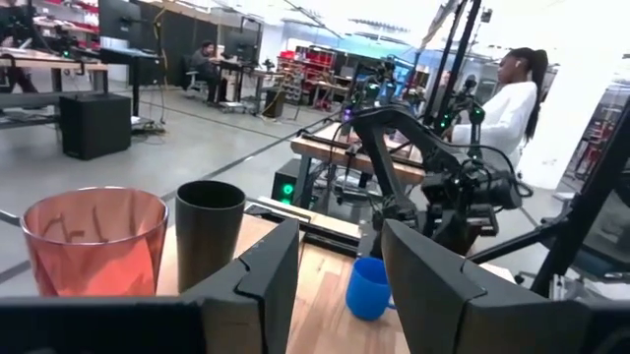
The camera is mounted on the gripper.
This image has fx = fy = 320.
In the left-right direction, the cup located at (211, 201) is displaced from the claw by fourteen centimetres to the left.
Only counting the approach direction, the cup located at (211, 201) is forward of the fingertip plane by twenty-seven centimetres.
